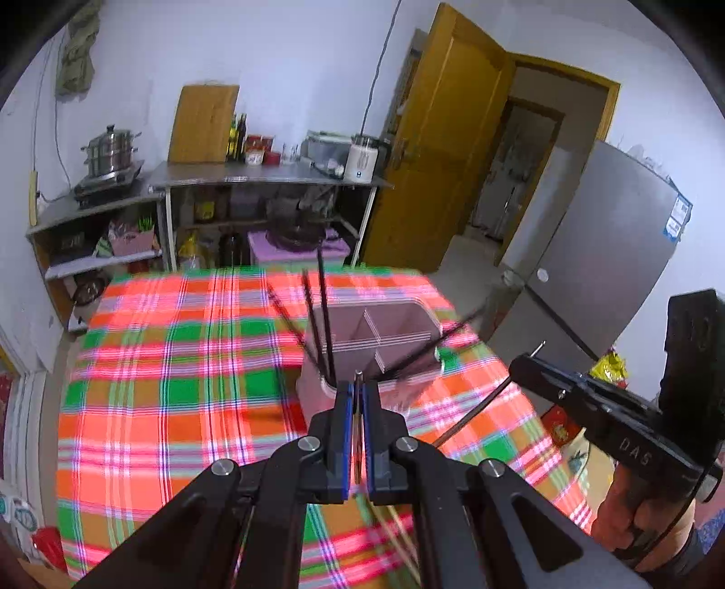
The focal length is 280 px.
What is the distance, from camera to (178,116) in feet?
2.970

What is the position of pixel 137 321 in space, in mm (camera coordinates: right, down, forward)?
(-377, 7, 362)

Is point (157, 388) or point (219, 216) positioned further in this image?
point (219, 216)

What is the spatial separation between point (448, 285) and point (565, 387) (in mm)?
2229

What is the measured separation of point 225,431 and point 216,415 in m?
0.024

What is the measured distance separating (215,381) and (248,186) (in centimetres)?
132.6

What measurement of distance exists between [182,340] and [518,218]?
320.0 cm

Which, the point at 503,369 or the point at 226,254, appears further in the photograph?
the point at 226,254

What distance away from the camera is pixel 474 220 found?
343.3cm

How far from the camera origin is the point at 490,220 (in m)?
3.561

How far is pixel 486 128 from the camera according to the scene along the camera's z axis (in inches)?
58.27

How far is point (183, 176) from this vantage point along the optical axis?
907mm

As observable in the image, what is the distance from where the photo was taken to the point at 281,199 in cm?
146.0

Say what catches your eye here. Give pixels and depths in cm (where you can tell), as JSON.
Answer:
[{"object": "pink divided utensil holder", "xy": [385, 333]}, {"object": "wooden door", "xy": [444, 136], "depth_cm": 140.1}, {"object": "plaid tablecloth", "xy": [181, 363], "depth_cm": 33.2}, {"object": "grey fridge", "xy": [603, 254]}, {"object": "thin metal-tipped chopstick", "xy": [358, 408]}, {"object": "purple stool", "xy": [291, 256], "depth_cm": 136.2}]

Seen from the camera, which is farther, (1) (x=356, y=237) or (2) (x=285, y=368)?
(1) (x=356, y=237)

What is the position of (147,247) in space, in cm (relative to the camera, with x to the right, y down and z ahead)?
(-92.5, -30.2, 92.5)

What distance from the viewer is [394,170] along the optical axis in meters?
1.416

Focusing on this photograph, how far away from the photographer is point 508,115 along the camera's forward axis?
93.57 inches
